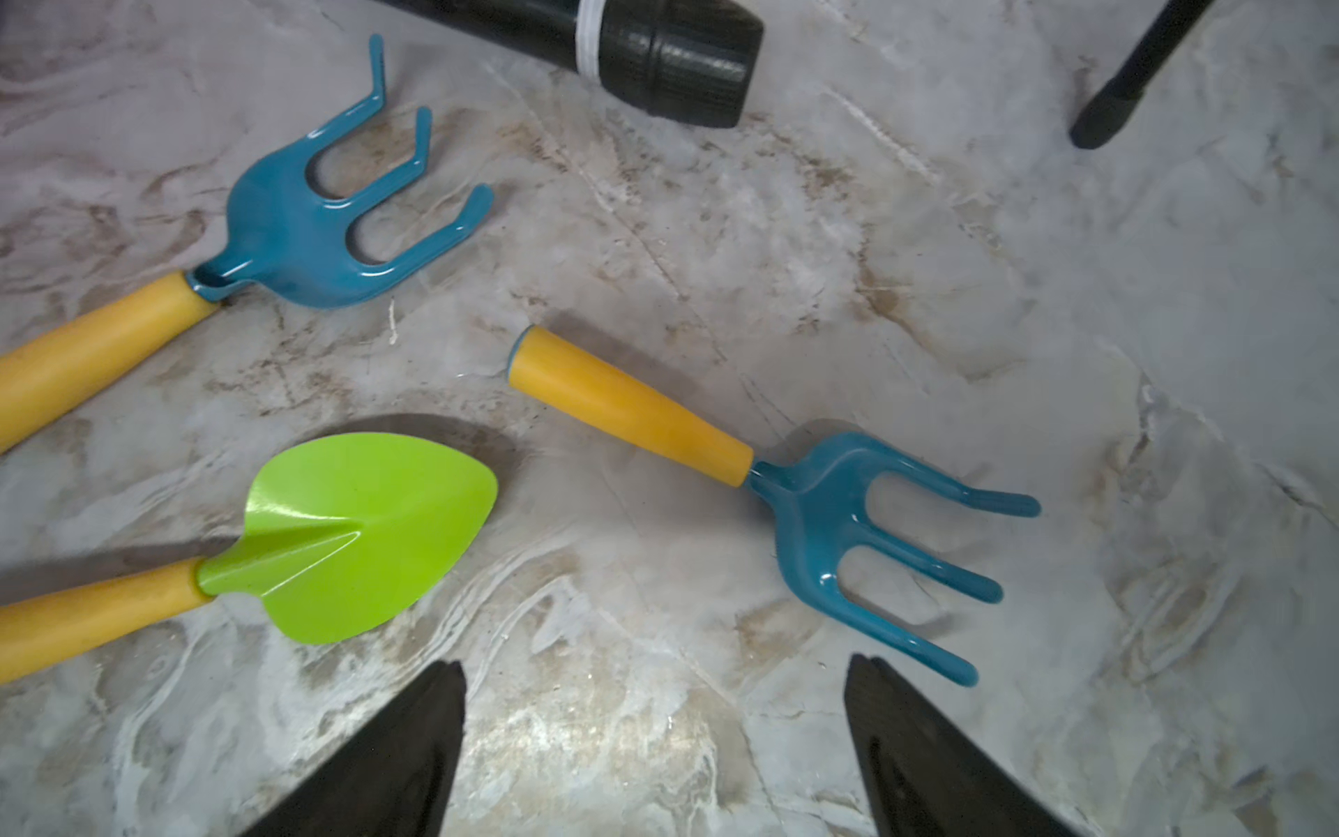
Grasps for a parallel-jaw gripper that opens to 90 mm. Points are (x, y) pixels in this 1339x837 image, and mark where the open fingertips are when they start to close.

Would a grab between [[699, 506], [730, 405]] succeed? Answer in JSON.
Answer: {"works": true}

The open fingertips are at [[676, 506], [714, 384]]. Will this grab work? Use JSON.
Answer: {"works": true}

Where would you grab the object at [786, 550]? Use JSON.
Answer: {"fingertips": [[734, 525], [768, 430]]}

